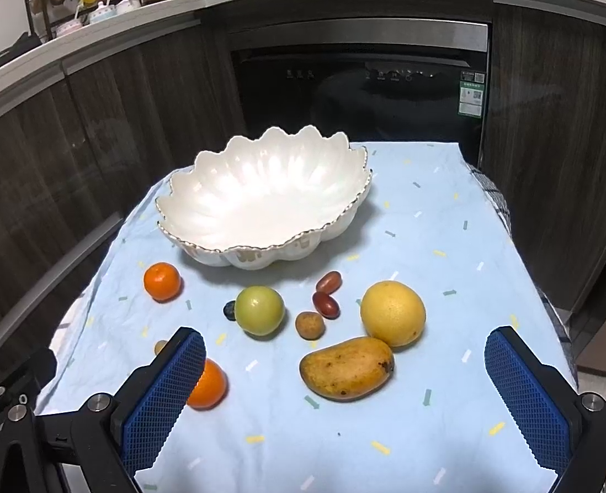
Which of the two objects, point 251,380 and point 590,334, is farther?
point 590,334

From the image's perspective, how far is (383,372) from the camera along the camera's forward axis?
0.246 m

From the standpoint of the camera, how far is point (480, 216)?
0.381m

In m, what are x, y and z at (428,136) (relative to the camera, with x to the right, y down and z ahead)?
(0.240, -0.212, 0.604)

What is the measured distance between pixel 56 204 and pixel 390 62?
68.9 cm

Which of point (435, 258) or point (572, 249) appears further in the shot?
point (572, 249)

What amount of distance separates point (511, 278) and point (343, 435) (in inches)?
9.02

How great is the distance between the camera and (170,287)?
14.55 inches

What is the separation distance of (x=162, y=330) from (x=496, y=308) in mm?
348

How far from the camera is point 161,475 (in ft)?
0.730

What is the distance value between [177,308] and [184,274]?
0.174 feet

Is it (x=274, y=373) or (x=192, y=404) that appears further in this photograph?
(x=274, y=373)

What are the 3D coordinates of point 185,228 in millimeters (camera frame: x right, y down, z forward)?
(-156, -22, 434)

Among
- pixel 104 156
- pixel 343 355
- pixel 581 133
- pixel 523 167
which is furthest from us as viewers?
pixel 104 156

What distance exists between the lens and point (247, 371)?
0.974ft

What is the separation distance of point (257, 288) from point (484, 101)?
19.33 inches

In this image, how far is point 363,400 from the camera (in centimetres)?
25.6

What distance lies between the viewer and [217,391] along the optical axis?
10.50 inches

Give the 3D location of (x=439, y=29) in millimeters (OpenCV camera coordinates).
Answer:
(218, -363, 451)

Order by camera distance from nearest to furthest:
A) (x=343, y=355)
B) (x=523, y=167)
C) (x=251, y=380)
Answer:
(x=343, y=355) → (x=251, y=380) → (x=523, y=167)

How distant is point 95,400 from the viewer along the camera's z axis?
7.0cm

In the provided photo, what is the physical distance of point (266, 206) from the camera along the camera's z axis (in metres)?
0.481

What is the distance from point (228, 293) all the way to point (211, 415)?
5.71 inches
